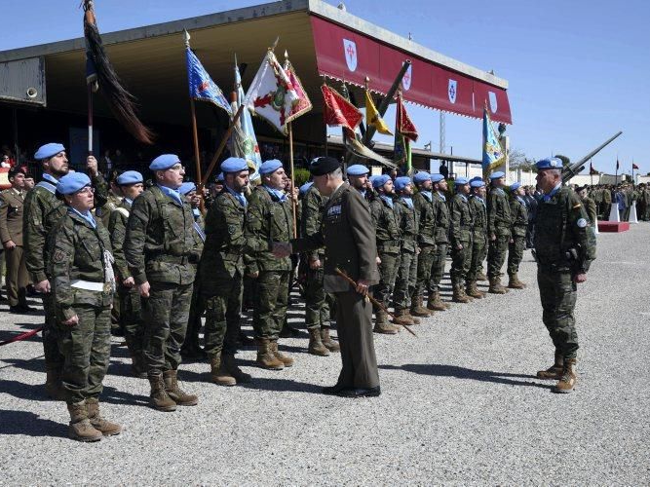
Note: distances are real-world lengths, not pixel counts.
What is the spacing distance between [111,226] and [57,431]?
2.85 metres

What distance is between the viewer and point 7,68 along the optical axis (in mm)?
18609

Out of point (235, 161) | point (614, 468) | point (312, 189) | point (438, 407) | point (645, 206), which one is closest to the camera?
point (614, 468)

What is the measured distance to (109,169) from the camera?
22889mm

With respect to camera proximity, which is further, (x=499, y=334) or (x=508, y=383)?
(x=499, y=334)

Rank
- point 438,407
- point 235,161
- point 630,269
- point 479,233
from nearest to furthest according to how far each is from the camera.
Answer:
point 438,407, point 235,161, point 479,233, point 630,269

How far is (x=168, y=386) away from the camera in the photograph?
5399 mm

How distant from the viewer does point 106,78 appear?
824 cm

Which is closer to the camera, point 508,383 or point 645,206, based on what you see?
point 508,383

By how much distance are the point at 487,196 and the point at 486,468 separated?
29.1 ft

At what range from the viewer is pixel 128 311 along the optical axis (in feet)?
21.1

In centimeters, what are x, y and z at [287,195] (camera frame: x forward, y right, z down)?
(772, -43, -56)

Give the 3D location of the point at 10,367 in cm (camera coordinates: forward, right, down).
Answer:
(651, -312, 123)

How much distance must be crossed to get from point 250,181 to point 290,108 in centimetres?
122

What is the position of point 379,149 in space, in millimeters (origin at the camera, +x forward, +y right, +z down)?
(37635, 3074, -5306)

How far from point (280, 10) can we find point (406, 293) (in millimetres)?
7867

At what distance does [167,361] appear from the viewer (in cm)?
541

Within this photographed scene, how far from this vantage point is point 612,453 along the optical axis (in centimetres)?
432

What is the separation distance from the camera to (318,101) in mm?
27394

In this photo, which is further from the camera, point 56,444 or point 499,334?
point 499,334

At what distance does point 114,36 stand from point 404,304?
1174 centimetres

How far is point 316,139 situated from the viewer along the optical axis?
33.8 m

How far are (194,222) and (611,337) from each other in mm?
5135
